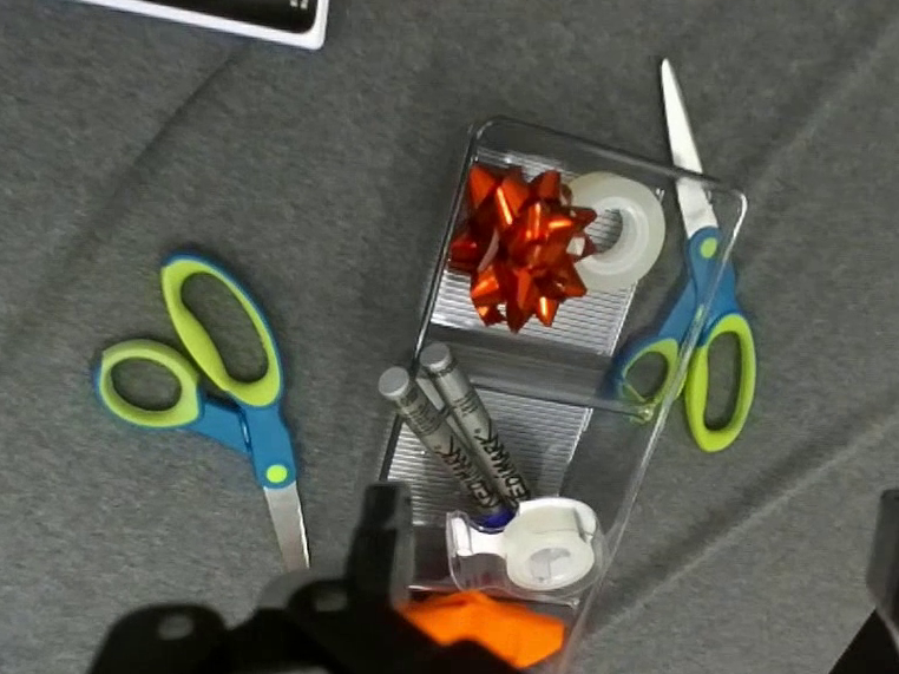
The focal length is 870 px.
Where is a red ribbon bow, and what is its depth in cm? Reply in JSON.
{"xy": [523, 246], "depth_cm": 34.1}
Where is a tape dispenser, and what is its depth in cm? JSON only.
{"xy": [549, 530], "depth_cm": 42.6}
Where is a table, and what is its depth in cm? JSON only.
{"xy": [86, 177], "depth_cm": 35.8}
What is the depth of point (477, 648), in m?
0.097
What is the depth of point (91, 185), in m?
0.360
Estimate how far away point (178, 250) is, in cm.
38.0
